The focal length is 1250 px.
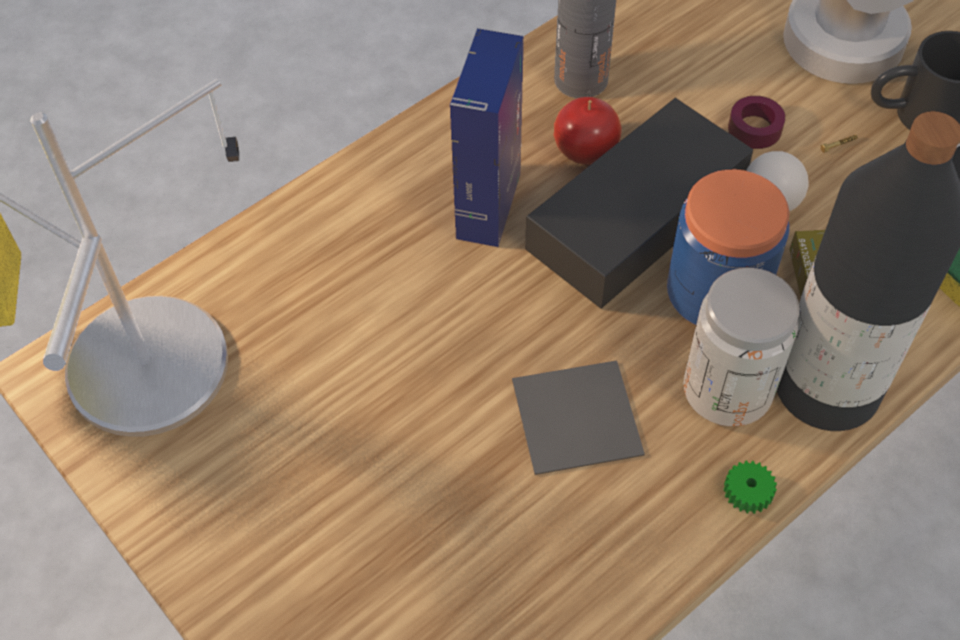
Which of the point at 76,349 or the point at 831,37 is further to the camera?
the point at 831,37

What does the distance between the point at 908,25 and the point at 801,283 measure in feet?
1.067

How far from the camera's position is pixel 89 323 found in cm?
106.8

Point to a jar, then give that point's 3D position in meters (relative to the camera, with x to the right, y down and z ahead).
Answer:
(741, 346), at (0.193, 0.020, 0.923)

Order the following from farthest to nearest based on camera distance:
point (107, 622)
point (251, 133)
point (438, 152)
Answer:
point (251, 133) → point (107, 622) → point (438, 152)

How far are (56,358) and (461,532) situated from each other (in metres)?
0.344

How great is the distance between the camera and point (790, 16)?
4.064 ft

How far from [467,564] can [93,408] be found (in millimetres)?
332

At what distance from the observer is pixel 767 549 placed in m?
1.758

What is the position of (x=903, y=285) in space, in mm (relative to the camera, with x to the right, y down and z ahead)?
(286, -23, 847)

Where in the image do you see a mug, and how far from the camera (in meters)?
(925, 82), 1.147 meters

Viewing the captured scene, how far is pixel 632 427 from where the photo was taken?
101.7cm

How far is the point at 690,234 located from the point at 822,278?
13.6 cm

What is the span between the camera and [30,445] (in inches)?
73.38

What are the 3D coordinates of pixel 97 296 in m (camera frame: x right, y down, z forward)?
(-0.614, -0.038, 2.013)

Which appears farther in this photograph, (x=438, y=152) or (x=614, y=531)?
(x=438, y=152)

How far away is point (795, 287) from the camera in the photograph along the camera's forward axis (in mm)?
1096

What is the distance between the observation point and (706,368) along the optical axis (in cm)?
96.8

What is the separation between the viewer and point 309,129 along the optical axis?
2.208 m
